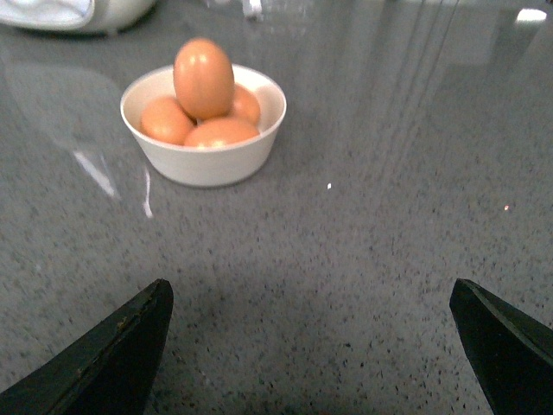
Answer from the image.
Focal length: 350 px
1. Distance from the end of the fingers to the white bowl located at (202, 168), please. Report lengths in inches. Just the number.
6.0
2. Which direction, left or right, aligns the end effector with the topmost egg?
left
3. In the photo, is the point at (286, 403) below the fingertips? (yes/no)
Yes.
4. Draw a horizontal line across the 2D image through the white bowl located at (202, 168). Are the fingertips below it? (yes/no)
Yes.
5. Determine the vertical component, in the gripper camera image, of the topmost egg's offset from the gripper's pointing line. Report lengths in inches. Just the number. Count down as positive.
-1.5
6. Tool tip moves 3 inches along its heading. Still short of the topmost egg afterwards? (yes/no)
Yes.
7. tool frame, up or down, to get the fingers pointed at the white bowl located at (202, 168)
down
